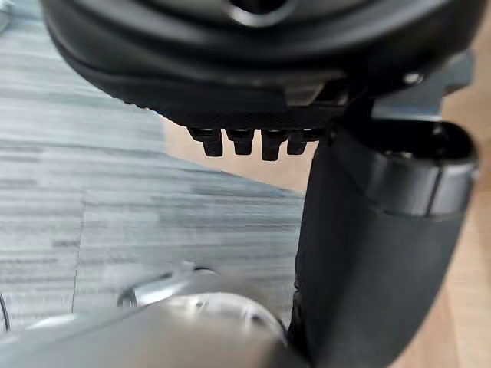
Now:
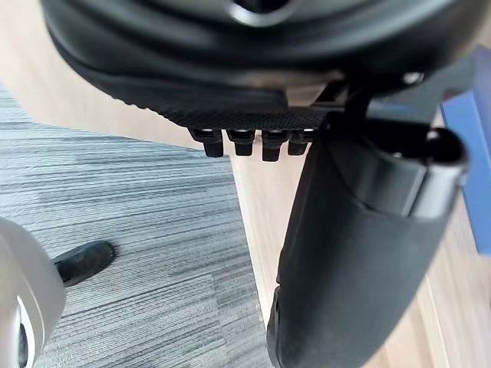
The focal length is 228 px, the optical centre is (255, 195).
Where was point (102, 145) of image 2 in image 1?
[211, 177]
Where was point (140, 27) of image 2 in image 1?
on the gripper
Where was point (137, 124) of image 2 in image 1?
[253, 167]
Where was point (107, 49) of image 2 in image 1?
on the gripper
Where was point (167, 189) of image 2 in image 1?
[258, 224]
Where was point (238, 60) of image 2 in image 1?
on the gripper
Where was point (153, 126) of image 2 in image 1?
[266, 169]
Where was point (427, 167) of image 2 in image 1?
on the gripper
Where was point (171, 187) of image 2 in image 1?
[261, 222]
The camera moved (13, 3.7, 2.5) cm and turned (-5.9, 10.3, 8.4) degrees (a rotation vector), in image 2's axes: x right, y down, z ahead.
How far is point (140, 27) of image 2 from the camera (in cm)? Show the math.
Same point in image 1: it moves with the camera, so can't triangulate
Depth by eye ≈ 4.0 cm
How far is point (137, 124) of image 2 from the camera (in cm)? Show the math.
Same point in image 1: (253, 167)
Lens distortion: small
Corrected for the turn = (253, 167) rotated by (5.9, -10.3, -8.4) degrees = (205, 146)
Parallax in x = 205 − 137 = 68 px
Pixels from centre = 205 − 255 = -50 px
Depth = (focal length × move right − pixels from centre × move ahead) / parallax = (228 × 13 − (-50) × 2.5) / 68 = (2964 − (-125)) / 68 = 3089 / 68 = 45.4 cm
